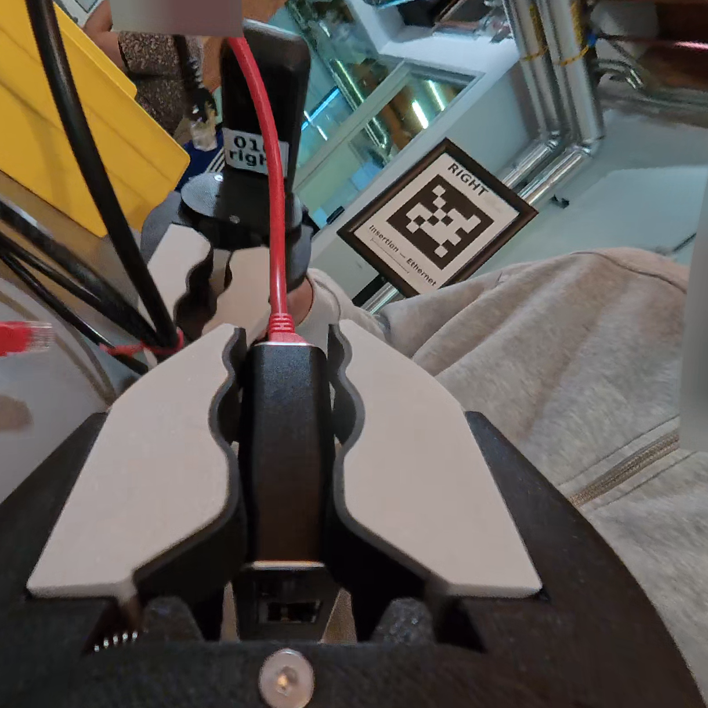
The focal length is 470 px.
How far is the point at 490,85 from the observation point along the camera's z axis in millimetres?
3124

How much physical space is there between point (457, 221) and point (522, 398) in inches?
26.10

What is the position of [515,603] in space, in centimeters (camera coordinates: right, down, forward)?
(2.0, 3.3, 6.4)

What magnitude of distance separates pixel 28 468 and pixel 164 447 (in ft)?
0.352

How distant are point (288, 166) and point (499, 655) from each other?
275 mm

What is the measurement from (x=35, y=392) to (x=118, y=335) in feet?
0.312

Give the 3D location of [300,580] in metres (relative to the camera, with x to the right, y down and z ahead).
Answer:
(-0.011, 0.043, 0.088)

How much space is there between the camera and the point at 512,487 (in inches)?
3.18

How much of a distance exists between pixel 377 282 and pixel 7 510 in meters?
0.934

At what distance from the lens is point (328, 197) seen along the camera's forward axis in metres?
4.669

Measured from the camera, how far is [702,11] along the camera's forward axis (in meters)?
2.822

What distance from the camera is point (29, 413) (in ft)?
0.551

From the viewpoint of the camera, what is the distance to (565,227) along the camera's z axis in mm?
3065

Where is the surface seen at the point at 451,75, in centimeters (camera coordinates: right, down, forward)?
(66.1, -198.4, 349.9)

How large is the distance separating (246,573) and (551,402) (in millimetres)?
325

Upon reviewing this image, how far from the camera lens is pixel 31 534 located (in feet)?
0.208

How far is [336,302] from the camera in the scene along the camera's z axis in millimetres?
412

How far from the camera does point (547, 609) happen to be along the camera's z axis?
64 millimetres
